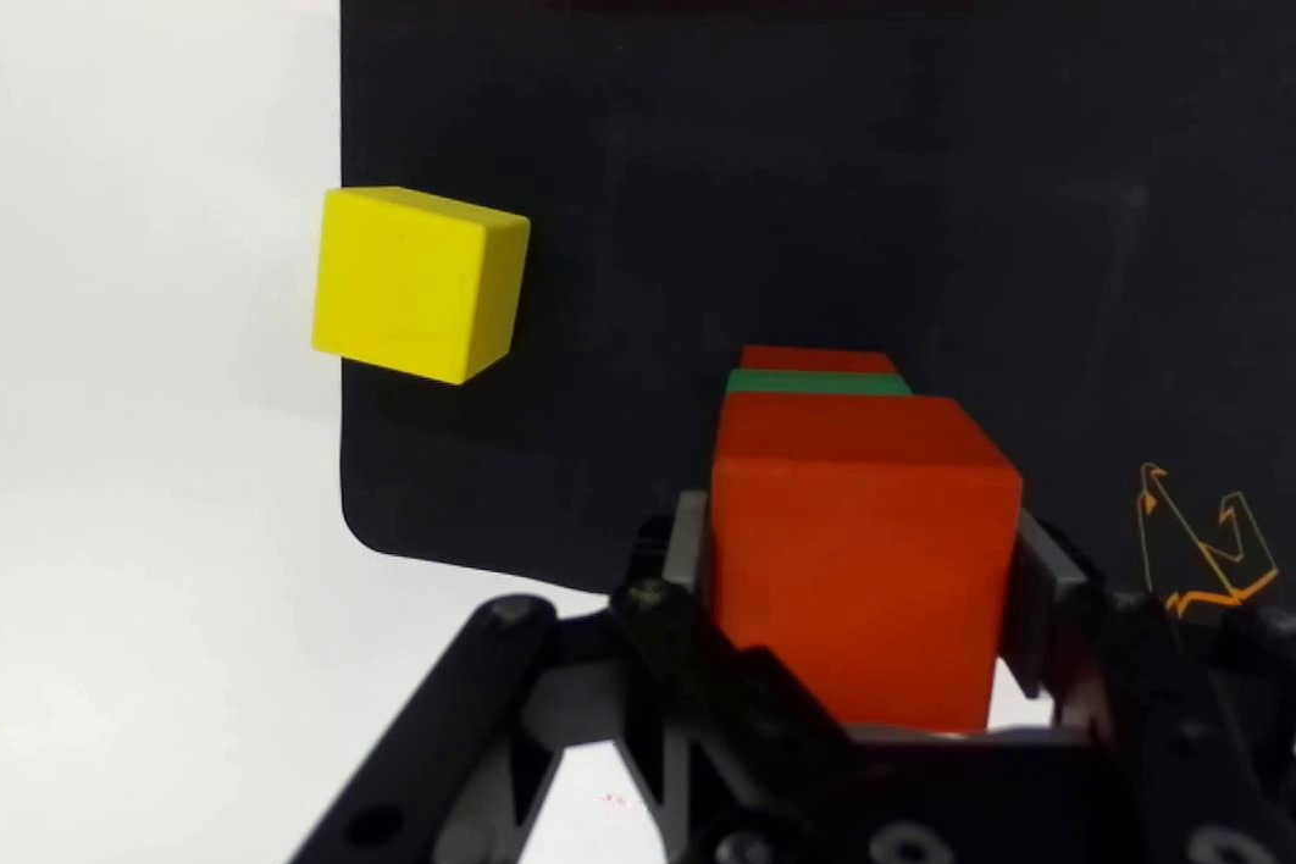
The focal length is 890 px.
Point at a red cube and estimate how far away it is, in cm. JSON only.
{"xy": [862, 586], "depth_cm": 15.4}
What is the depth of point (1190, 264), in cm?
29.1
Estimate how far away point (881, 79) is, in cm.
28.2
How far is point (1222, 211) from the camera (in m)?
0.286
